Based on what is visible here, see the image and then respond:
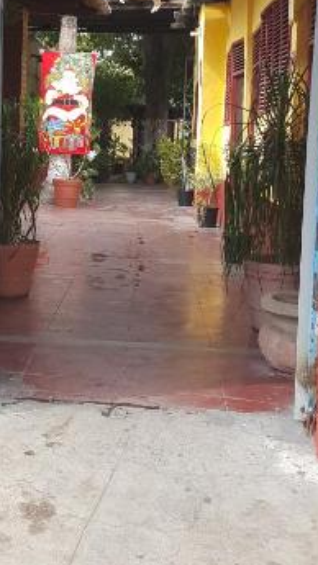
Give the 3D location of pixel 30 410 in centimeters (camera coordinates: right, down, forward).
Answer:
(-54, 53, 362)

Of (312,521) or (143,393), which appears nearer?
(312,521)

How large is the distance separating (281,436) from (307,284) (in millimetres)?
615

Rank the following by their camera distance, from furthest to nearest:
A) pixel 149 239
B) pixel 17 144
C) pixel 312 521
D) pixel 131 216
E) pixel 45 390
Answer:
1. pixel 131 216
2. pixel 149 239
3. pixel 17 144
4. pixel 45 390
5. pixel 312 521

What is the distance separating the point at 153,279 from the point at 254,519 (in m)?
3.93

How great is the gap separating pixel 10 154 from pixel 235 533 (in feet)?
11.0

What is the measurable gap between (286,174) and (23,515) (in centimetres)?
244

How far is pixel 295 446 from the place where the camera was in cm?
337

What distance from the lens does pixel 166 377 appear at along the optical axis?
4.11 metres

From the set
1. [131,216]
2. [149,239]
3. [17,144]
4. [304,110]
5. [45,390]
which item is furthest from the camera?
[131,216]

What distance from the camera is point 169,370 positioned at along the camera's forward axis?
4.21m

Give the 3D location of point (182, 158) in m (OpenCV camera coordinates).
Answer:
(0.37, -1.95, 13.01)

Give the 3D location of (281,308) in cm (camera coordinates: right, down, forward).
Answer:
(60, 12, 420)

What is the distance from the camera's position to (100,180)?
18.0 m

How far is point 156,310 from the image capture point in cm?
552

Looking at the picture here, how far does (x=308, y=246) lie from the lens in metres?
3.44

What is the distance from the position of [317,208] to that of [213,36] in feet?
27.6

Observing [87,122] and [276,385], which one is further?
[87,122]

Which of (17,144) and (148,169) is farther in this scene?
(148,169)

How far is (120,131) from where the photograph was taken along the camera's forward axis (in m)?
21.4

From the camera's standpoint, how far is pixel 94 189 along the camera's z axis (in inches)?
591

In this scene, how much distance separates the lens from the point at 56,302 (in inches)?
222

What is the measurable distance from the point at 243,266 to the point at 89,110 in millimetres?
8239
